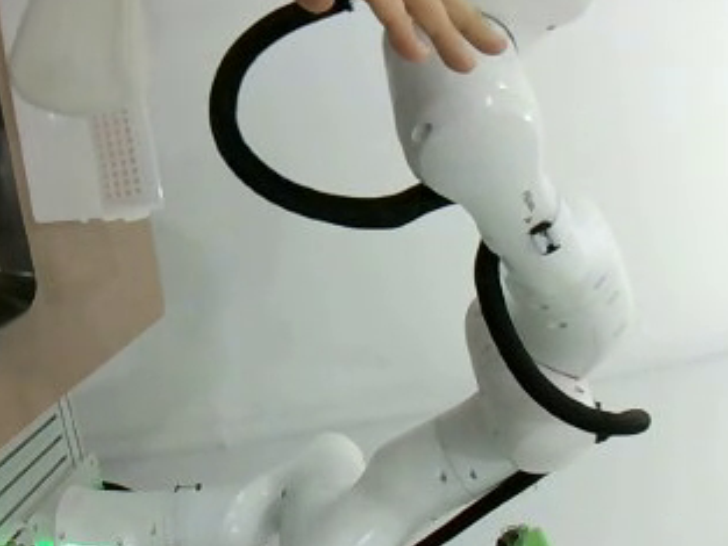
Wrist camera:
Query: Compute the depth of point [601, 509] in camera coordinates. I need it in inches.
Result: 71.3 inches
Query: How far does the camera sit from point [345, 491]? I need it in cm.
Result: 98.6 centimetres
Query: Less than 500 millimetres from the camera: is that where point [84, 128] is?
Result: No
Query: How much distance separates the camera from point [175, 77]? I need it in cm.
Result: 171.9 centimetres
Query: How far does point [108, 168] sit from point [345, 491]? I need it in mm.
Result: 469 millimetres
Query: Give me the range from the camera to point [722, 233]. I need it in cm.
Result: 166.9 centimetres
